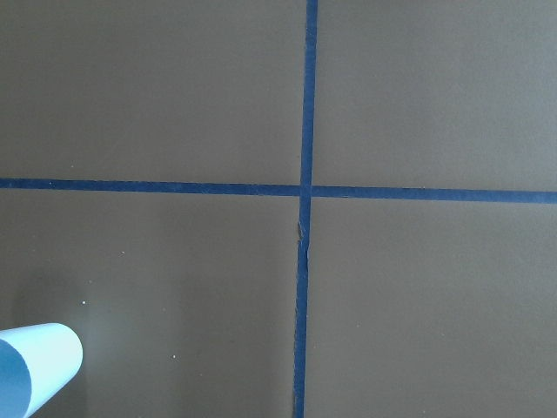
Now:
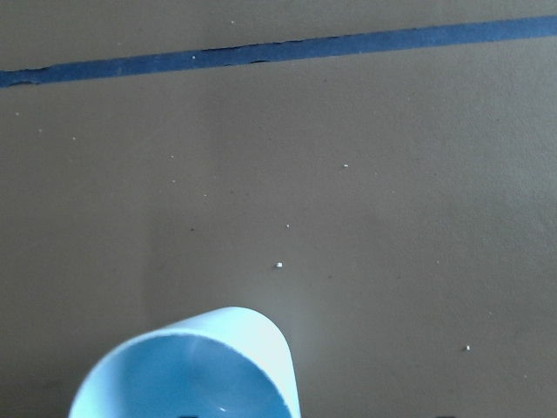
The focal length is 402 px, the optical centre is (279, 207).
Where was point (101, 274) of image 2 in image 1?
out of view
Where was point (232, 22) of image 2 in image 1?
[73, 165]
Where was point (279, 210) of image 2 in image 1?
[87, 272]
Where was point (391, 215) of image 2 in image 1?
[144, 281]
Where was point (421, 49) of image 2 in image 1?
[168, 193]
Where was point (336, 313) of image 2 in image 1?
[110, 331]
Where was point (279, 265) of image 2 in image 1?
[83, 302]
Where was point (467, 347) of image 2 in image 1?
[175, 356]
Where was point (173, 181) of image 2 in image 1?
[33, 250]
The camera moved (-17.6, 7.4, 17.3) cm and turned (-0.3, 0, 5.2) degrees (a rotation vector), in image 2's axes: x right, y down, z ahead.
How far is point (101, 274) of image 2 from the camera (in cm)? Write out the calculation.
Match in image 1: out of view, so can't triangulate
Estimated depth ≈ 21.8 cm
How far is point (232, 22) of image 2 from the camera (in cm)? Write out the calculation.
Match in image 1: (73, 165)
Lens distortion: small
Corrected for the turn = (73, 165) rotated by (0.3, 0, -5.2) degrees = (70, 182)
Parallax in x = 70 - 232 = -162 px
Pixels from centre = 70 - 279 = -209 px
Depth = (focal length · move right - pixels from centre · move ahead) / parallax = (402 · (-17.6) - (-209) · 17.3) / (-162) = (-7075.2 - (-3615.7)) / (-162) = -3459.5 / (-162) = 21.4 cm
